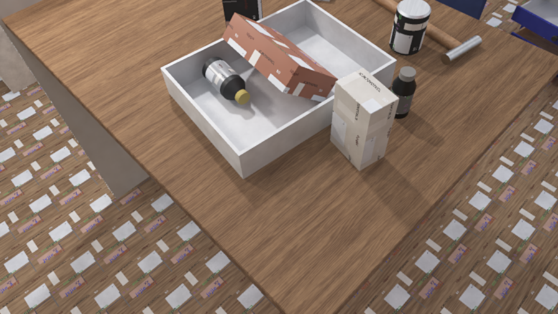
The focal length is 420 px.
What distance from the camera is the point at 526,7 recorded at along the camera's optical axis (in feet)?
6.871

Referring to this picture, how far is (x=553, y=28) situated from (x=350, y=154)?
1702mm

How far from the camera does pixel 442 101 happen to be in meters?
0.910

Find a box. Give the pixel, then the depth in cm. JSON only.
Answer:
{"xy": [279, 59], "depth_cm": 81.0}

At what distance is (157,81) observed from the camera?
0.982m

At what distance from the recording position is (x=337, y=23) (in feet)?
3.186

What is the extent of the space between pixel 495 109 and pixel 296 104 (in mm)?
421

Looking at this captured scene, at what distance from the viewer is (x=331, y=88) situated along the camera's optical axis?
0.903 meters

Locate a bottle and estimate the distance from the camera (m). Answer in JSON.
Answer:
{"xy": [225, 80], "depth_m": 0.892}

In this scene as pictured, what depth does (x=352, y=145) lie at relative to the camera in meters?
0.786

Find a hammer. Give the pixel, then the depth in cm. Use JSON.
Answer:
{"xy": [442, 38], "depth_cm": 100.5}

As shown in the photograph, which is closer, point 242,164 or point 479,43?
point 242,164

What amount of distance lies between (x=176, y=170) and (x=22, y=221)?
141.1 cm

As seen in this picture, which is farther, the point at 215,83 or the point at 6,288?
the point at 6,288

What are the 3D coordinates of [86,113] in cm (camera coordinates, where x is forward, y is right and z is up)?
(152.9, -69.6, 15.9)

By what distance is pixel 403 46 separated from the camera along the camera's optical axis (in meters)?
0.979

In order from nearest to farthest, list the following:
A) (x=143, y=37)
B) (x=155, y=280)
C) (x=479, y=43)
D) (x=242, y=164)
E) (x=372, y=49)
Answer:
(x=242, y=164) → (x=372, y=49) → (x=479, y=43) → (x=143, y=37) → (x=155, y=280)

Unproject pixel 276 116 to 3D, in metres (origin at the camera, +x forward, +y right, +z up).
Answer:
(0.898, -0.006, 0.086)

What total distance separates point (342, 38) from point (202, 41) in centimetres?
35.0

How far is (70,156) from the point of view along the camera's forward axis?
2067 millimetres
